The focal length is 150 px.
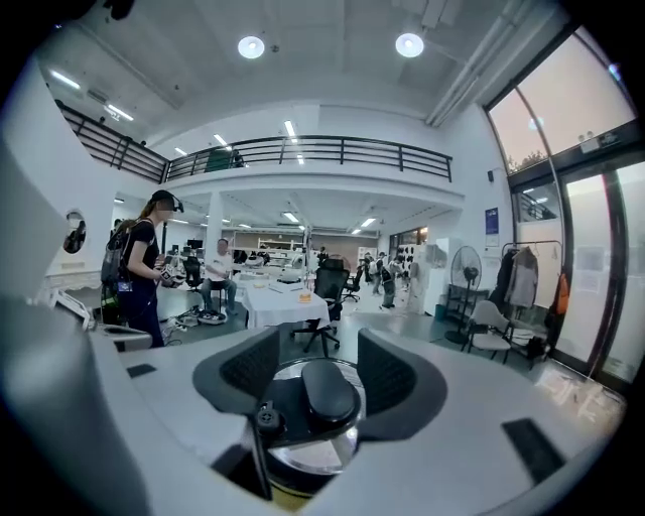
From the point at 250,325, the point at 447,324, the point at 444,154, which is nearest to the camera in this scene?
the point at 250,325

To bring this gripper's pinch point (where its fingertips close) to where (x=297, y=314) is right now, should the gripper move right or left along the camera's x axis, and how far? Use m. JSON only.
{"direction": "left", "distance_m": 0.169}

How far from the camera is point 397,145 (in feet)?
8.775

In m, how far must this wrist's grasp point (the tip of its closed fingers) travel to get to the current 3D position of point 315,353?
1.847

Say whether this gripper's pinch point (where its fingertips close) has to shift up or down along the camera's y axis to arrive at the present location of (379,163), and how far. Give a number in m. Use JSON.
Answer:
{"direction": "up", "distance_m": 1.884}

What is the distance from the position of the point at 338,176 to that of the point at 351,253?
151.28 inches

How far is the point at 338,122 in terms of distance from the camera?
2.876 m

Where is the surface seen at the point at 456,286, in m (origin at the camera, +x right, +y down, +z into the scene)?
(2.690, 0.632, 2.380)

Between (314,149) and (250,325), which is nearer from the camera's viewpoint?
(250,325)

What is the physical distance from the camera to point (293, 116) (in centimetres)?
363.5

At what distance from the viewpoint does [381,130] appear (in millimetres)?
2802

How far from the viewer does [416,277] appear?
11.811 feet

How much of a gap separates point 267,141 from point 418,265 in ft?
15.650

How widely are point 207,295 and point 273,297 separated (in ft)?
5.162

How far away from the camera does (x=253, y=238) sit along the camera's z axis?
18.822ft

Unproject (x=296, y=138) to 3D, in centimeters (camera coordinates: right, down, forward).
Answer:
(-50.4, -252.1, 279.8)

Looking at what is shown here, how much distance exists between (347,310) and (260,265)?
219.4 cm

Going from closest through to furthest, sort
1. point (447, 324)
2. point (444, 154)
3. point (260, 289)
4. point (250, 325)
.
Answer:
point (250, 325)
point (260, 289)
point (447, 324)
point (444, 154)

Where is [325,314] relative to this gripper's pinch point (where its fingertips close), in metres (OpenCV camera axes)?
(0.050, 0.471, 1.162)

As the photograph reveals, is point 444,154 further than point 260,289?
Yes

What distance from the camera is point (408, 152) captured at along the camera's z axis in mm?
2709

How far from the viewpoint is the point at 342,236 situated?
6.095 metres

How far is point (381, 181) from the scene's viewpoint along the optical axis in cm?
256.3

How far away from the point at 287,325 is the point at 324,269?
105.8 cm

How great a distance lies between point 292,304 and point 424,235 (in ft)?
15.928

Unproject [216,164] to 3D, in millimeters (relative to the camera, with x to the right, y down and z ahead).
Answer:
(-2545, -2211, 2968)

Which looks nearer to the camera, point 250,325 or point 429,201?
point 250,325
